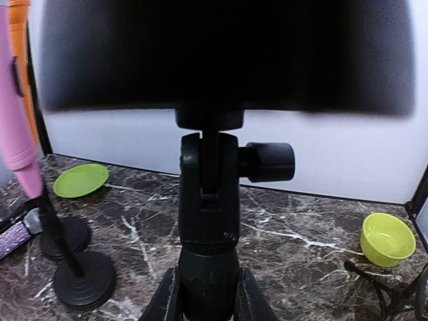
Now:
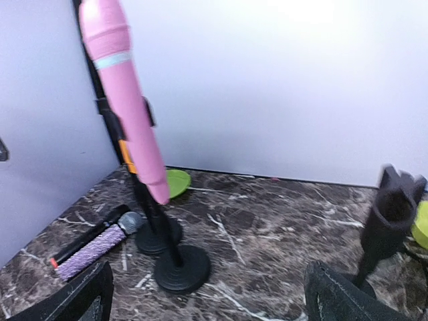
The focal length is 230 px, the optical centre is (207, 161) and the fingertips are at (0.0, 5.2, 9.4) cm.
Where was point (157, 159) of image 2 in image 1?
[21, 137]
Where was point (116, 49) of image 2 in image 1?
out of view
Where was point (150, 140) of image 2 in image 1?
[13, 112]
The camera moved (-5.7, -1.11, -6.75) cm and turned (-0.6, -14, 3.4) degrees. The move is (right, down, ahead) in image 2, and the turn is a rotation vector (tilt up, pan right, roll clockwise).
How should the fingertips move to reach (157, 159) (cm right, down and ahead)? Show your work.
Match in image 1: (21, 137)
Lens distortion: too large to triangulate
Depth by eye ≈ 24.2 cm
Right of the camera = (x - centre x) × depth / focal length = (157 - 207) × 24.2 / 230 = -5.3 cm
Down from the camera = (y - centre y) × depth / focal length = (159 - 161) × 24.2 / 230 = -0.2 cm
From the fingertips = (right, down, depth) - fingertips = (-5.3, -0.2, 24.2) - (0.0, 5.2, 9.4) = (-5.3, -5.4, 14.8) cm
Between the fingers? no
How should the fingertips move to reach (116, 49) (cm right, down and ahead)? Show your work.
Match in image 1: out of view, so can't triangulate
Depth by eye ≈ 17.7 cm
Right of the camera ≈ -8.2 cm
Down from the camera ≈ -10.0 cm
From the fingertips = (right, down, depth) - fingertips = (-8.2, -10.0, 17.7) - (0.0, 5.2, 9.4) = (-8.2, -15.2, 8.3) cm
Between the fingers? no
